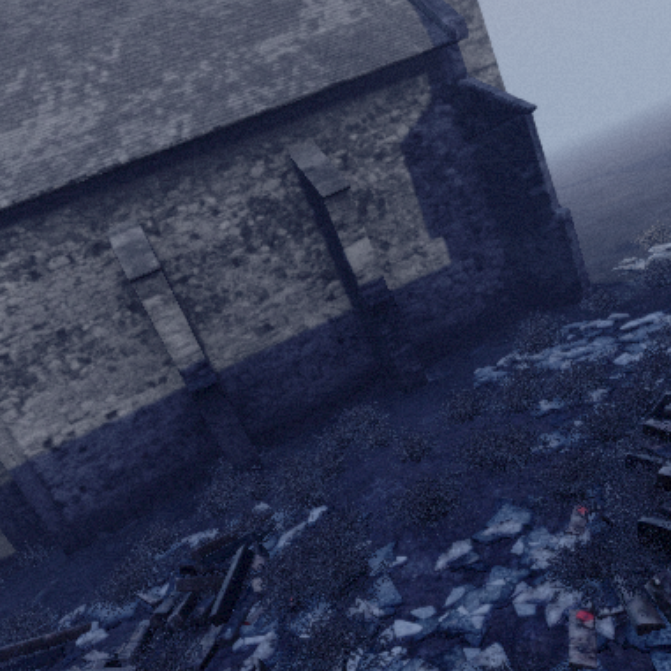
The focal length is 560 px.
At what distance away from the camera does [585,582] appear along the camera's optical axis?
496 centimetres

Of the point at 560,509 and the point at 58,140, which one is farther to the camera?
the point at 58,140

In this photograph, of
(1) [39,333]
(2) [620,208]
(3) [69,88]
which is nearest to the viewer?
(1) [39,333]

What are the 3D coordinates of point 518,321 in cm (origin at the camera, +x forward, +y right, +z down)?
(1364, 455, -30)

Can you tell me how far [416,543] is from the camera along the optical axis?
7.07m

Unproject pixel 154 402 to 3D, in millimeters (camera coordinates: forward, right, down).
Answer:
(13035, -4018, 1588)

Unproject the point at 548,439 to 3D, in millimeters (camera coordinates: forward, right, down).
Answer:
(7970, 3177, 1558)

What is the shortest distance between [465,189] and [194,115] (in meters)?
6.55

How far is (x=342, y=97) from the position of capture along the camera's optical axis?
13735 mm

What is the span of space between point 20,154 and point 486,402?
34.6ft

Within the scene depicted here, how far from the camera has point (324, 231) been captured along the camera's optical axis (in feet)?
44.7

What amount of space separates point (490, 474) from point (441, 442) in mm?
1697

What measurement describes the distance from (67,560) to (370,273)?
9197 millimetres

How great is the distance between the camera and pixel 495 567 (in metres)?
5.81

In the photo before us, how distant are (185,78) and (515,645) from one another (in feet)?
43.1

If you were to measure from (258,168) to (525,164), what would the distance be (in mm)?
6320

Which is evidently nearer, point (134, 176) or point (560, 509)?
point (560, 509)

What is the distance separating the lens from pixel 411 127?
14.2m

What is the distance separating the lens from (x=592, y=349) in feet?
34.7

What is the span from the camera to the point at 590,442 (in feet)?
22.7

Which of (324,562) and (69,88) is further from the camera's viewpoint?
(69,88)

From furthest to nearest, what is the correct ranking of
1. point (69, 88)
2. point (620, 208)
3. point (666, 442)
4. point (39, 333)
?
point (620, 208)
point (69, 88)
point (39, 333)
point (666, 442)

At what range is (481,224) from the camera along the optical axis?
14742 mm
